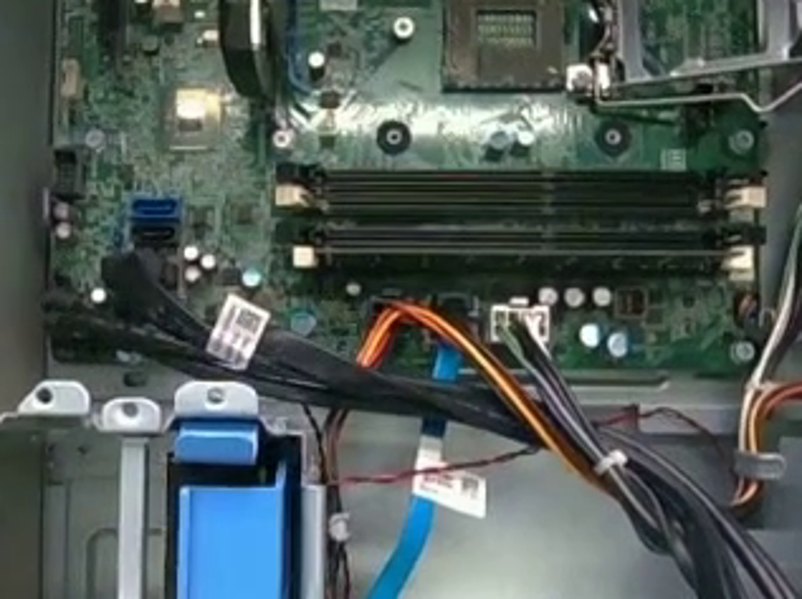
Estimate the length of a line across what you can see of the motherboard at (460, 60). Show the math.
Actual span: about 23.8 cm
Edges: (60, 45), (765, 72)
Apparent span = sqrt((765 - 60)^2 + (72 - 45)^2) = 706 px
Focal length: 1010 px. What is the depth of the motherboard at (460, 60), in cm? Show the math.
Distance = focal length * actual span / apparent span = 1010 * 23.8 / 706 = 34.0 cm
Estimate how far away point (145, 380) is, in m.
0.356
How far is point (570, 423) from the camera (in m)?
0.287
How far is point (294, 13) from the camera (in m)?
0.346
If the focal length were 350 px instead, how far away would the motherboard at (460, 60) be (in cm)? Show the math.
Distance = focal length * actual span / apparent span = 350 * 23.8 / 706 = 11.8 cm
